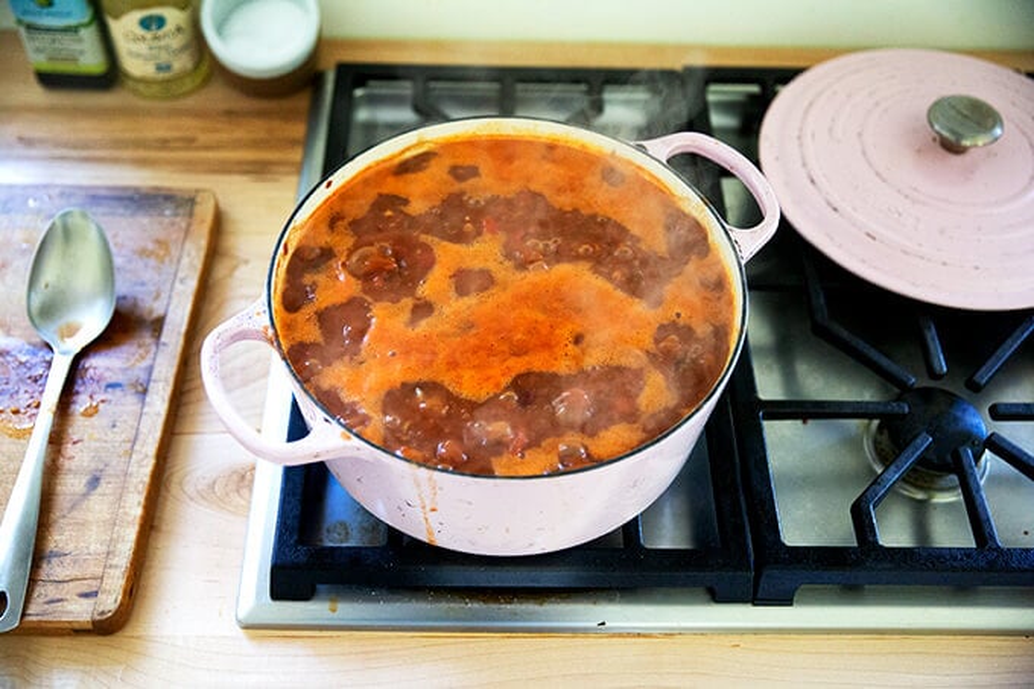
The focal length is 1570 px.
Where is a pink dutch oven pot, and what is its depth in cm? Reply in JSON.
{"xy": [502, 496], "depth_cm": 82.8}
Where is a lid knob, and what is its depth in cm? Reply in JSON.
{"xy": [964, 122], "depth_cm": 104.5}
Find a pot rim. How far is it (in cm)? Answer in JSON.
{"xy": [552, 130], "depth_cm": 99.4}
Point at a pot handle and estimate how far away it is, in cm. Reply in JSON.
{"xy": [230, 415], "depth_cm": 83.8}
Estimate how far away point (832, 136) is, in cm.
107.4
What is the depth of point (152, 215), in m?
1.069
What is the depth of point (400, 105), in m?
1.187
